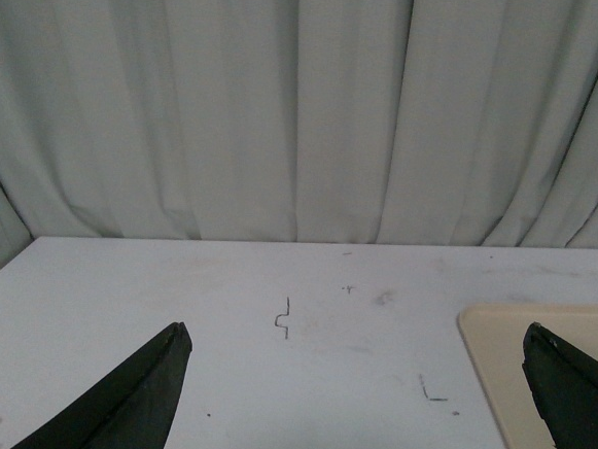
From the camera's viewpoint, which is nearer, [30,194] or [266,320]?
[266,320]

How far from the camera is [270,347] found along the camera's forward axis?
0.438 metres

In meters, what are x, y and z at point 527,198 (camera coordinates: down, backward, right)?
(-0.036, -0.550, 0.312)

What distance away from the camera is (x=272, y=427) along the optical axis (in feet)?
1.160

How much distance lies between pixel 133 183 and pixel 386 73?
355mm

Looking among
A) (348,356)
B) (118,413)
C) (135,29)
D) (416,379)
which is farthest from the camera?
(135,29)

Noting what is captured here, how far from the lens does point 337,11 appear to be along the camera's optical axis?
43.2 centimetres

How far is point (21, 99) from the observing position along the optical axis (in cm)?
50.5

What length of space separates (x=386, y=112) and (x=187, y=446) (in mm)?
403

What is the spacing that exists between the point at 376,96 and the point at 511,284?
0.993 ft

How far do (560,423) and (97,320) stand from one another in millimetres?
494

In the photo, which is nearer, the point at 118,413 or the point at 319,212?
the point at 118,413

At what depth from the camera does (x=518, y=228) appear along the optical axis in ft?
1.924

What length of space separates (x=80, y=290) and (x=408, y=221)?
0.446 metres

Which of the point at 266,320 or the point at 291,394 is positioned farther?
the point at 266,320

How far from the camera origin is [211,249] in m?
0.611

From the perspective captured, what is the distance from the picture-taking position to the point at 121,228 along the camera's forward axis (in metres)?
0.619

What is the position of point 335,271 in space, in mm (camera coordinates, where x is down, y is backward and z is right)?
(64, -561, 50)

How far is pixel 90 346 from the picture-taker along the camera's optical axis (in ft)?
1.449

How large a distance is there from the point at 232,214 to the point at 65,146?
0.761 ft

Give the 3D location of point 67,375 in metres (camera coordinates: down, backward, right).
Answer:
(0.150, -0.407, -0.231)

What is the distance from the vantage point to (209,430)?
35.1cm

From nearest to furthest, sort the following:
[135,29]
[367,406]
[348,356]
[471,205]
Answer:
1. [367,406]
2. [348,356]
3. [135,29]
4. [471,205]
